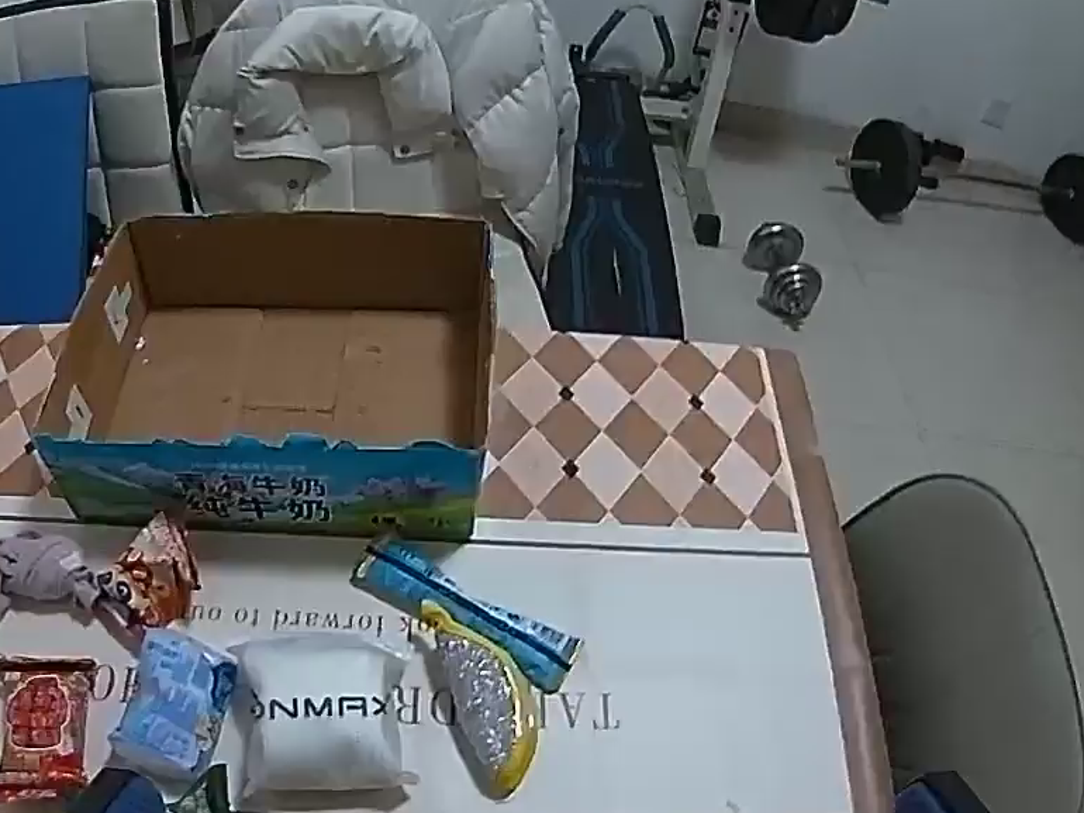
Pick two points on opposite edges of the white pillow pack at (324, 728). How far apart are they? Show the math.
Real size ≈ 10.8 cm
Endpoints: (319, 630), (328, 796)
Apparent size = sqrt((328 - 319)^2 + (796 - 630)^2) = 166 px
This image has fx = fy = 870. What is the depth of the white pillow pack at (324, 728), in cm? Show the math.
Depth = focal length * real size / apparent size = 870 * 10.8 / 166 = 56.6 cm
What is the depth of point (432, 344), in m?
0.755
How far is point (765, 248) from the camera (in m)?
1.947
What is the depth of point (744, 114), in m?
2.308
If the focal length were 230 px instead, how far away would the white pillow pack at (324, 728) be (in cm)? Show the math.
Depth = focal length * real size / apparent size = 230 * 10.8 / 166 = 15.0 cm
